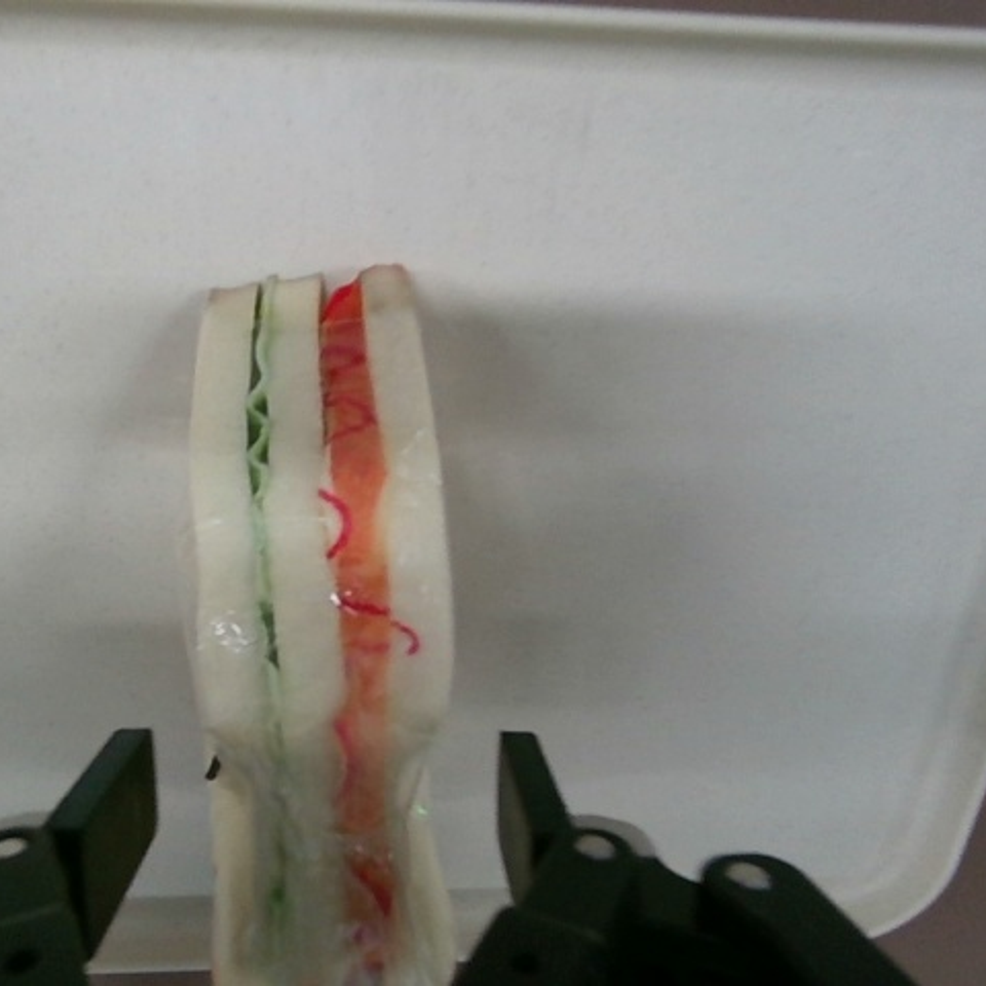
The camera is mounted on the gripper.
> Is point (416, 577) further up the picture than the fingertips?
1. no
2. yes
2
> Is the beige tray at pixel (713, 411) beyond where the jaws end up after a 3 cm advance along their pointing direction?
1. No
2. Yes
2
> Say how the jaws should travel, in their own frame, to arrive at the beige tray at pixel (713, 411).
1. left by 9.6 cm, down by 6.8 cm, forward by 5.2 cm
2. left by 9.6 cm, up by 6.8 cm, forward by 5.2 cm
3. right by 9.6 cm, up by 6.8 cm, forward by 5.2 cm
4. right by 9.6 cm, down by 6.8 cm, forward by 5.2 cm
3
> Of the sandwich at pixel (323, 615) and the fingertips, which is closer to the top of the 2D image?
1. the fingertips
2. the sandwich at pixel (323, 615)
2
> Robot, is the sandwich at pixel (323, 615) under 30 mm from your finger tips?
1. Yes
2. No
2
